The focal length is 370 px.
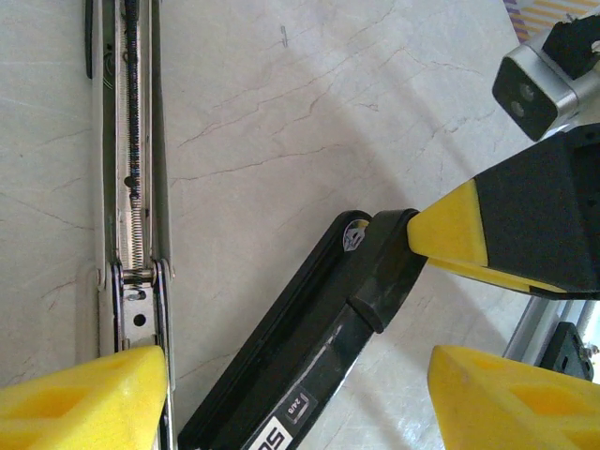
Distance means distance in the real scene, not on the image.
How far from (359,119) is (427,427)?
0.203 metres

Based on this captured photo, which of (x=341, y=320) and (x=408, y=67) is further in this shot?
(x=408, y=67)

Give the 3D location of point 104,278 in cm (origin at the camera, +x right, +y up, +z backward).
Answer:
(-6.3, -1.7, -12.1)

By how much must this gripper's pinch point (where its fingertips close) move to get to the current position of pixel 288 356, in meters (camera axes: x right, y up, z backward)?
(-0.003, -0.019, -0.059)

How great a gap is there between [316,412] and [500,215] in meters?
0.104

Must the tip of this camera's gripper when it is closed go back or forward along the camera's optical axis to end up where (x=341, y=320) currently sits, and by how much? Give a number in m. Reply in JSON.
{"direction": "forward", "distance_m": 0.060}

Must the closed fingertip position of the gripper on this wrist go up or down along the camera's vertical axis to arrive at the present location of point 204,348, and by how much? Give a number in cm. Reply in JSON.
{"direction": "down", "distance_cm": 1.9}

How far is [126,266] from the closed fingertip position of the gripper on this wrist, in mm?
69

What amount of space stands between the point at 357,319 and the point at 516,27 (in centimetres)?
46.8

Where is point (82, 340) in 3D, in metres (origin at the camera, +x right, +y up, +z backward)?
(-0.080, -0.043, -0.137)

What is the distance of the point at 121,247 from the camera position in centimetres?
12.5

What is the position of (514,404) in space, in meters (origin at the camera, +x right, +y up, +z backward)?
(0.038, -0.031, -0.062)

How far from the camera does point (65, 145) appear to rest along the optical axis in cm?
14.1

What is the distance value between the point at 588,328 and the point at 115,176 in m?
0.485

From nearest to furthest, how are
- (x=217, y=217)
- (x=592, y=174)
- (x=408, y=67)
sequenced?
(x=592, y=174) → (x=217, y=217) → (x=408, y=67)

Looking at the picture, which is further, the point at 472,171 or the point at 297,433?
the point at 472,171

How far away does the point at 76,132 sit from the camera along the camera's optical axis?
0.144m

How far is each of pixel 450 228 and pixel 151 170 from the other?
0.119m

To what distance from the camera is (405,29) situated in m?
0.275

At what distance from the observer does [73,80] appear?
14.6 centimetres

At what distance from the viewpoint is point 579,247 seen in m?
0.125

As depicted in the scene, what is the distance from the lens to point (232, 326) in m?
0.171

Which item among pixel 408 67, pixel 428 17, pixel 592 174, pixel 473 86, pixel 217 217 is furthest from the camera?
pixel 473 86

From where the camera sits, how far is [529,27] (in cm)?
43.4

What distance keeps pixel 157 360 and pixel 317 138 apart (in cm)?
15.8

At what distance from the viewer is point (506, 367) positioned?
0.075 meters

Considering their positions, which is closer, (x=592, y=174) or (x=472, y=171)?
(x=592, y=174)
